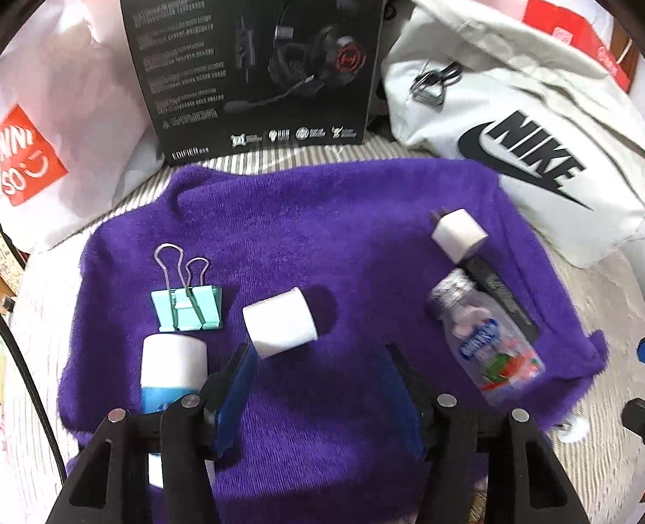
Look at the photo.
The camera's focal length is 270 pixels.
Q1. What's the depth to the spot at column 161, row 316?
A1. Depth: 135 mm.

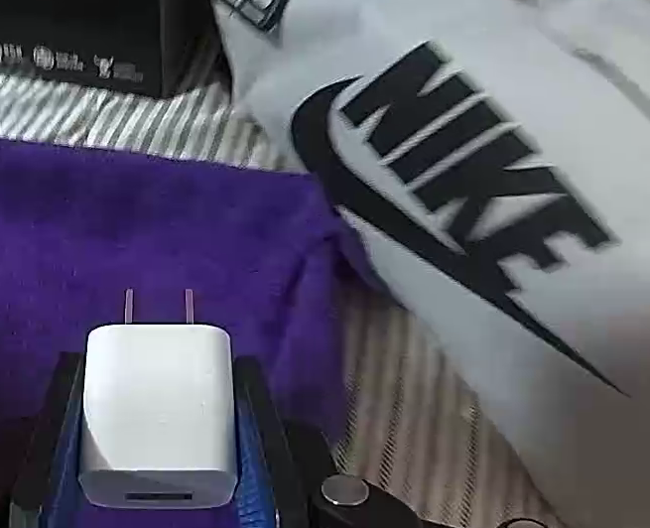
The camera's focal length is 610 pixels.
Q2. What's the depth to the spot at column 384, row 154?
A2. Depth: 192 mm.

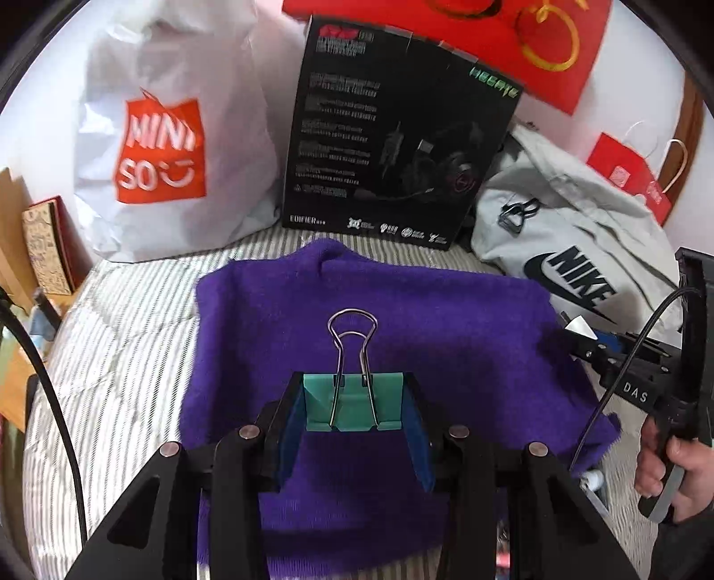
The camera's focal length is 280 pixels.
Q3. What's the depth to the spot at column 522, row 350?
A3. Depth: 239 mm.

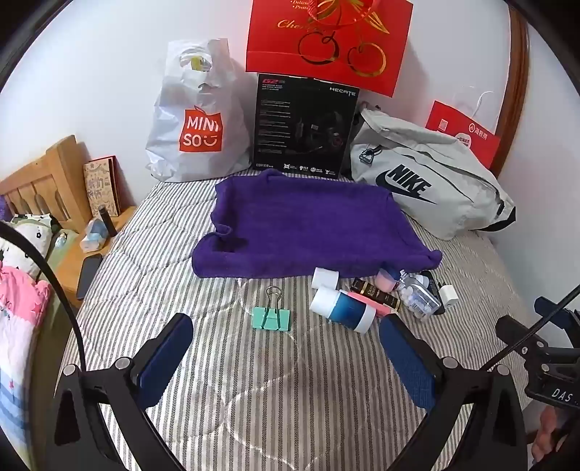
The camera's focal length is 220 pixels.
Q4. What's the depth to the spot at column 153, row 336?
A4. Depth: 217 mm.

